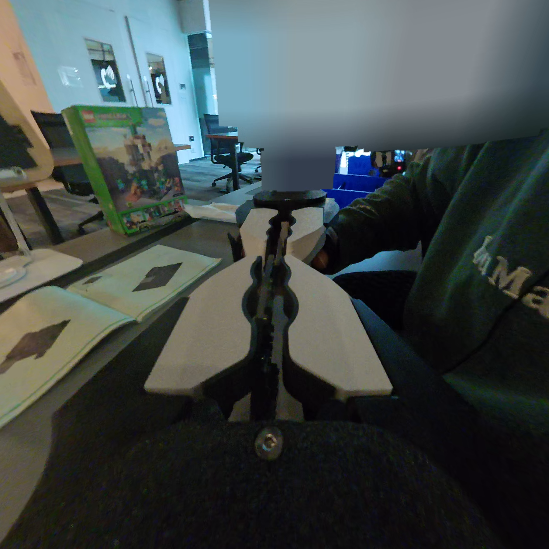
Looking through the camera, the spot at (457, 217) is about 22.5 cm away.
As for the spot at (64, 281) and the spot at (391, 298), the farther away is the spot at (64, 281).
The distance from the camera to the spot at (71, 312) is 33.3 cm.
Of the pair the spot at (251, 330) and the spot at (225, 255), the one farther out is the spot at (225, 255).
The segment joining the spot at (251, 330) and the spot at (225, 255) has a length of 45.1 cm.
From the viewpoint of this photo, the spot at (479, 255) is 19.1 cm away.
